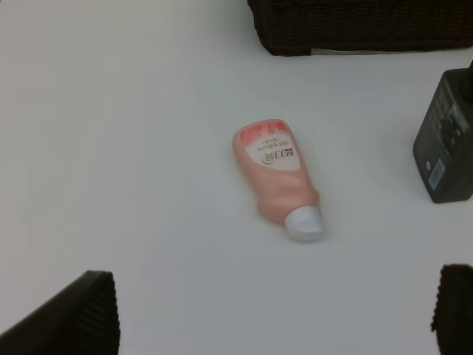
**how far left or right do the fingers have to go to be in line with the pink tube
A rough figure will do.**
right 12 millimetres

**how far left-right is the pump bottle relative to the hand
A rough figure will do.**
right 143 millimetres

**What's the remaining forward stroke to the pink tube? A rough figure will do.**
259 millimetres

